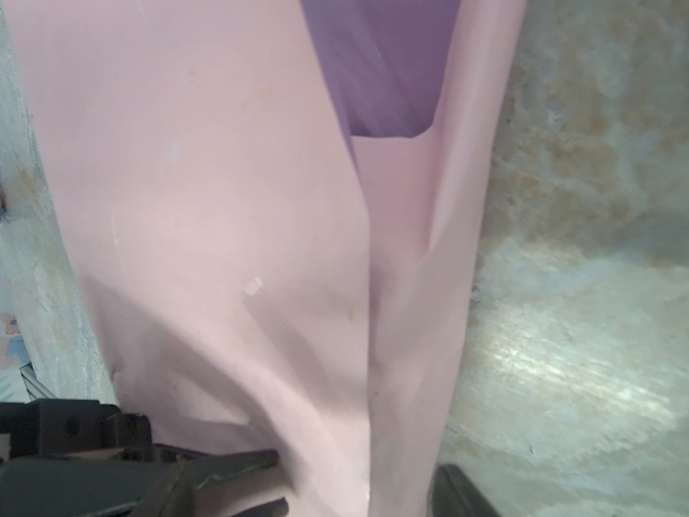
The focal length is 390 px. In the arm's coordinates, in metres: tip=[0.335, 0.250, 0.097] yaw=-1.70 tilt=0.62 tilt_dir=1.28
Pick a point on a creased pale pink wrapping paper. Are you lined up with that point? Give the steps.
Creased pale pink wrapping paper: pixel (272, 242)
Where the gripper would land if lowered vertically: (442, 331)
Gap right in the picture: about -0.022 m
Gap up in the picture: about 0.052 m
Picture right, in the arm's axes = (cos(yaw), sin(yaw)) = (cos(-1.70), sin(-1.70)) = (-0.129, -0.992)
Picture up, in the arm's axes = (-sin(yaw), cos(yaw)) = (0.992, -0.129)
Move = gap right * picture right + gap up * picture up = -0.022 * (-0.129, -0.992) + 0.052 * (0.992, -0.129) = (0.054, 0.015) m
Goal = tip + move = (0.335, 0.250) + (0.054, 0.015) = (0.389, 0.265) m
Distance to move = sqrt(0.054^2 + 0.015^2) = 0.056 m
Lined up (within 0.02 m)? 0.056 >= 0.02, so no
